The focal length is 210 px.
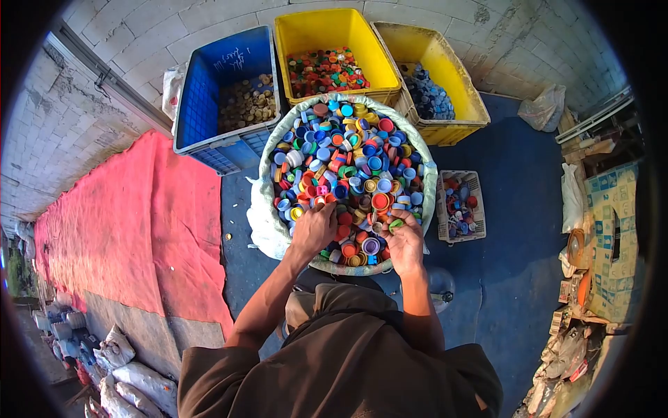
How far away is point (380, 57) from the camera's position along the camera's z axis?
702 mm

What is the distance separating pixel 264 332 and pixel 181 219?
1414 millimetres

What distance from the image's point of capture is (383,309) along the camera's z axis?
474mm

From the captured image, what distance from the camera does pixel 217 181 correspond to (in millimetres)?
1365

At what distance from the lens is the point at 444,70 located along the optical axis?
0.839 meters

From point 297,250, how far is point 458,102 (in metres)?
1.057

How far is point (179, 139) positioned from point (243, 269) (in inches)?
39.44

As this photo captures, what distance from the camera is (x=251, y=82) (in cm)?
99.1

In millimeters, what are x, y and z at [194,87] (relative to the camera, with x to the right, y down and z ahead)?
(-596, -548, 701)

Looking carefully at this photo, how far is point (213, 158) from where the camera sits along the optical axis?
750mm

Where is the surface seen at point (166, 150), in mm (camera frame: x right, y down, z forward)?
(-1376, -512, 1390)

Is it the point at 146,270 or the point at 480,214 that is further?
the point at 146,270

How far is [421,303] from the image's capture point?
1.185ft

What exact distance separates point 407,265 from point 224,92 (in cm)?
122.5

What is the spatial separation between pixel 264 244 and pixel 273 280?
0.541 metres

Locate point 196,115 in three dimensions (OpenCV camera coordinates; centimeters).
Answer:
(-57.2, -41.3, 74.1)

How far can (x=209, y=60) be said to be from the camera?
2.541ft

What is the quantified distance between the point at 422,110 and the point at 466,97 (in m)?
0.256

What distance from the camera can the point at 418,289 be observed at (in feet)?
1.198
